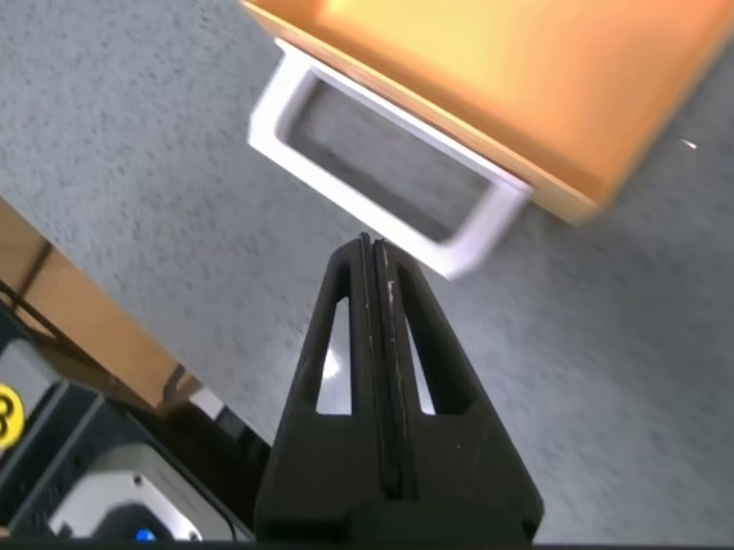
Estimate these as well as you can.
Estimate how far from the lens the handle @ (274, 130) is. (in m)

0.270 m

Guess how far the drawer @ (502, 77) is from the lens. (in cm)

27.7 cm

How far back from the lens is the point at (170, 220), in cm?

32.2 cm

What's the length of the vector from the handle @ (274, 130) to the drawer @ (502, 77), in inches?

5.0 in

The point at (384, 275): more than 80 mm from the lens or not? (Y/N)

Y

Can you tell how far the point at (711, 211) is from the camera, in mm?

254 mm

